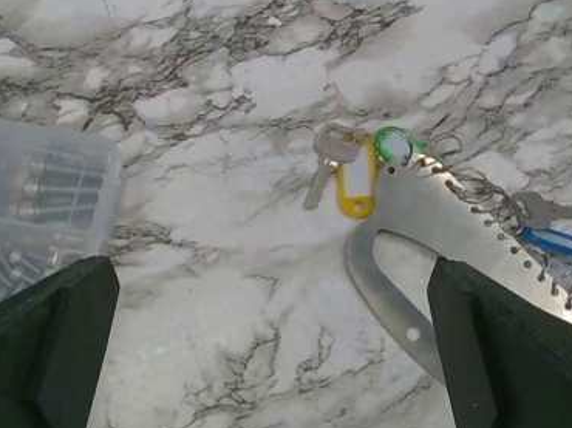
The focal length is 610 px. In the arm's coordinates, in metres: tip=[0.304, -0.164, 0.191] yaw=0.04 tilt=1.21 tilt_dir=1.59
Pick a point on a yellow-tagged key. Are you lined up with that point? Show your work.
Yellow-tagged key: at (357, 175)
Spot straight below the gripper: (271, 347)
Gap right in the image ≈ 0.048 m
Gap up in the image ≈ 0.094 m
Image right, in the arm's axes = (cos(yaw), sin(yaw)) = (cos(0.04), sin(0.04)) = (0.999, 0.040)
Image up, in the arm's axes = (-sin(yaw), cos(yaw)) = (-0.040, 0.999)
Move = gap right · image right + gap up · image up = 0.048 · (0.999, 0.040) + 0.094 · (-0.040, 0.999) = (0.044, 0.096) m
Target = tip + move = (0.304, -0.164) + (0.044, 0.096) = (0.348, -0.068) m
Length of the move = √(0.044² + 0.096²) = 0.106 m
Lined up (within 0.02 m)? 0.106 ≥ 0.02, so no
